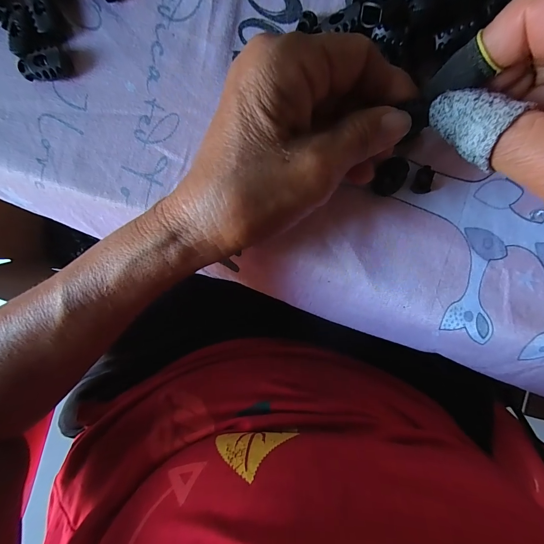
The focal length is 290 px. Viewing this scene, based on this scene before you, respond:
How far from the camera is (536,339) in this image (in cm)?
17.9

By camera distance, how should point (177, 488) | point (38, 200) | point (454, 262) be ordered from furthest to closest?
point (38, 200)
point (454, 262)
point (177, 488)

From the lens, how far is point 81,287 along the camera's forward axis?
13.2 centimetres

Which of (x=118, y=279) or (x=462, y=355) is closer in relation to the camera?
(x=118, y=279)

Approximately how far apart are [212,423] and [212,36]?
0.235m

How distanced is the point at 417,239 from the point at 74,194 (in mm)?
223

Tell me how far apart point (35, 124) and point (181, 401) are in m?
0.203

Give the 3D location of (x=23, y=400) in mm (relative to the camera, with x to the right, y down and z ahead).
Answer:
(-136, 70, 158)

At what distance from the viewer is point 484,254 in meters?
0.179

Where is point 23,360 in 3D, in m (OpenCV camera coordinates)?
(-0.122, 0.043, 0.141)

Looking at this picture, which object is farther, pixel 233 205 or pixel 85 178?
pixel 85 178

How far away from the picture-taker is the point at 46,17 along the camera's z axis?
170mm

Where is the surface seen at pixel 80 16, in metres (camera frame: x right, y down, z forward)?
(-0.116, -0.154, 0.174)

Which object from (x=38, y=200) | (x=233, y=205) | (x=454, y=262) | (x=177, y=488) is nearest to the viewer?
(x=233, y=205)

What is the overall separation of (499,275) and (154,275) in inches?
7.93

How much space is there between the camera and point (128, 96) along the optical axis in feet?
0.586

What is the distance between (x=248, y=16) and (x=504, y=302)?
0.766 feet

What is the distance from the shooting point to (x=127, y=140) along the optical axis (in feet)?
0.594

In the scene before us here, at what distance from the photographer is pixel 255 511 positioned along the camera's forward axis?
0.124 meters

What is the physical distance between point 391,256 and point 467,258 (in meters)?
0.047

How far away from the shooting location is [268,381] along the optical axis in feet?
0.659

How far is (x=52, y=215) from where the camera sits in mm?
214

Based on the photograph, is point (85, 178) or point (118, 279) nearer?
point (118, 279)
